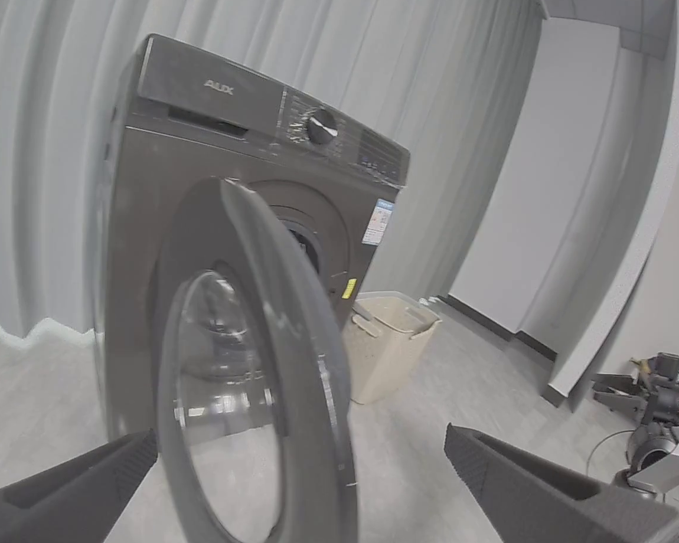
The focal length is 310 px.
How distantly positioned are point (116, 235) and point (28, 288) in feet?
2.250

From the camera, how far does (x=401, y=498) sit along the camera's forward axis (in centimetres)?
75.6

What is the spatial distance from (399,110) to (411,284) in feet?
4.143

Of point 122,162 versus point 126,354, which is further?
point 126,354

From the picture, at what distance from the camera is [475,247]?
2.721m

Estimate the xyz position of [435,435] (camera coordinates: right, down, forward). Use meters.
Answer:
(0.381, 0.618, 1.074)

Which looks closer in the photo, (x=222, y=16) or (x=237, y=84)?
(x=237, y=84)

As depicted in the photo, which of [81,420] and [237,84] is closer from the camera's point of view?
[237,84]

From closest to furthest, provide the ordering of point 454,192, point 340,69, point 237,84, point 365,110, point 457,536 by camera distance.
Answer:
1. point 237,84
2. point 457,536
3. point 340,69
4. point 365,110
5. point 454,192

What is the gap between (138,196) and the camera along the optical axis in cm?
35.7

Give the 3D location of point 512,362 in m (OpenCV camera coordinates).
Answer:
(1.286, 0.654, 2.079)

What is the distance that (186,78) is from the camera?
1.068 ft

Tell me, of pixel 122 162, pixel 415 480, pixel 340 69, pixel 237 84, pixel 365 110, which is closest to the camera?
pixel 122 162

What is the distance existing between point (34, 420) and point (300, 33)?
54.84 inches

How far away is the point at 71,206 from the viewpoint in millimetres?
644

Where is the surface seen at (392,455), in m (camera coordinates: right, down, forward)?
(0.189, 0.598, 0.909)

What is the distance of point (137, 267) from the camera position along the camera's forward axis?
0.396 meters

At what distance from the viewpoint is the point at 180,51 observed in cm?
30.9

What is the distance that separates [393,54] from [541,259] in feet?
6.821

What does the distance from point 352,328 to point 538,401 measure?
144.2cm

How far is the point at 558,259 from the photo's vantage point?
94.05 inches

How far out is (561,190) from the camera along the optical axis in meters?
2.259

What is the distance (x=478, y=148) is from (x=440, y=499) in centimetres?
214.6
